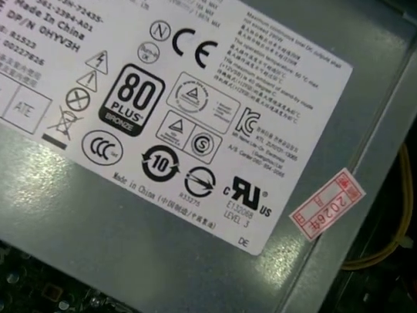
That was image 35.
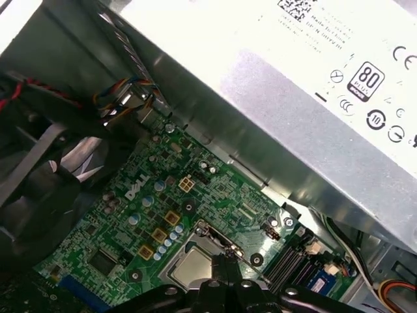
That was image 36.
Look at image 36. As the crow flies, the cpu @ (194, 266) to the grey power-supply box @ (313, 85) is 18.2 cm.
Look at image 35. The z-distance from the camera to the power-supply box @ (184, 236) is 5.7 cm.
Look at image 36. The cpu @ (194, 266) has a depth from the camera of 21.8 cm.
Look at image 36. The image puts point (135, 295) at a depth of 22.2 cm.
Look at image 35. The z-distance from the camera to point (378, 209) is 22.0 cm.
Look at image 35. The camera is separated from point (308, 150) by 6.1 cm.
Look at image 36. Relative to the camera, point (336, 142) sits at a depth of 8.5 cm.
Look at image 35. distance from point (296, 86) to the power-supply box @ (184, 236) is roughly 3.7 cm
